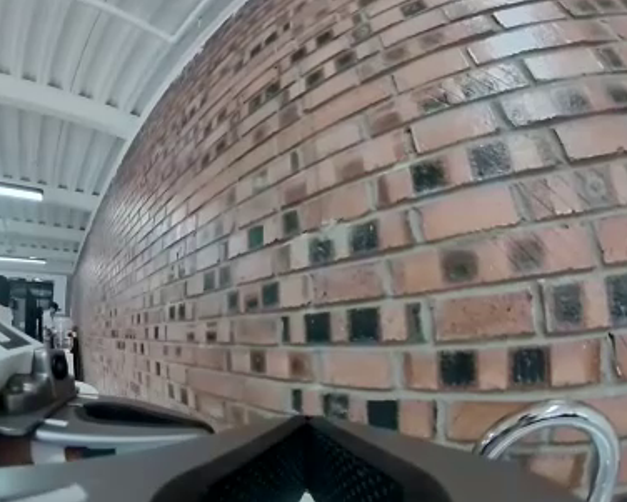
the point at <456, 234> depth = 28.2 cm
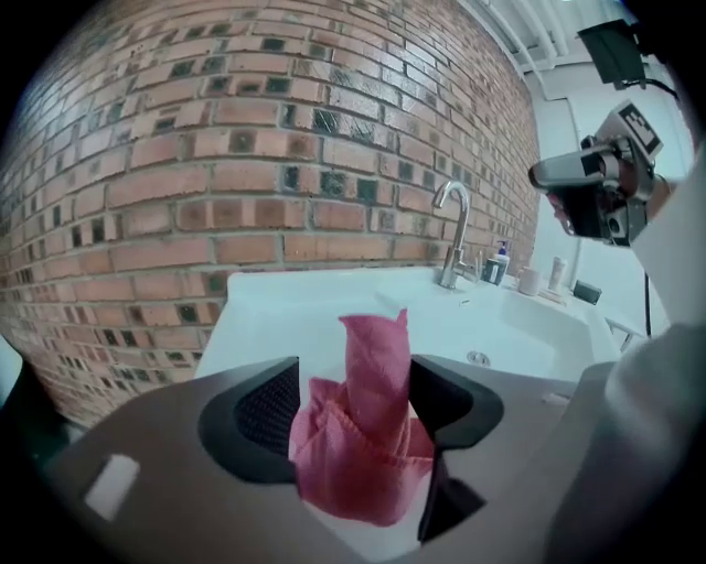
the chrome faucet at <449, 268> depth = 41.0 cm
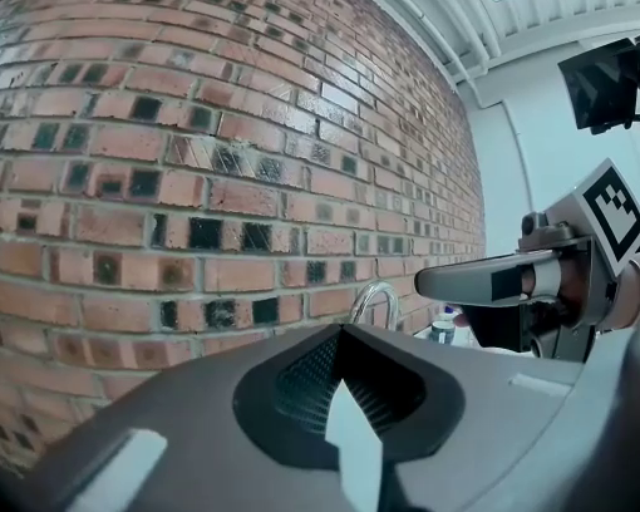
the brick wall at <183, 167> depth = 23.4 cm
